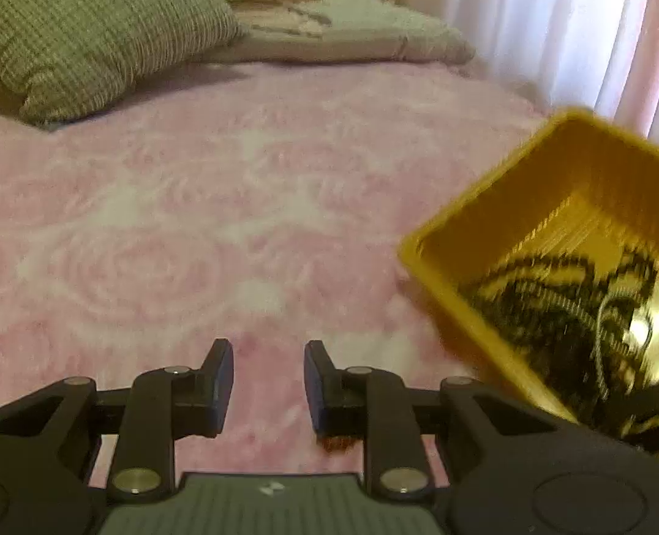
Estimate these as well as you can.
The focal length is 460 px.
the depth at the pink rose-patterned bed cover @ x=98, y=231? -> I'd estimate 33.4 cm.
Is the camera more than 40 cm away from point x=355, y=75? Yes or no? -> yes
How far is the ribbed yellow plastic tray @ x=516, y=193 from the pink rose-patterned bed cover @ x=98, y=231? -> Best guess: 34.0 cm.
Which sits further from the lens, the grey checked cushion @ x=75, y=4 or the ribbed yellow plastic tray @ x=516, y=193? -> The farther one is the grey checked cushion.
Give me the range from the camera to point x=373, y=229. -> Roughly 40.9 cm from the viewpoint.
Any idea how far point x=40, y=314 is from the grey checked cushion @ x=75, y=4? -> 46.4 cm
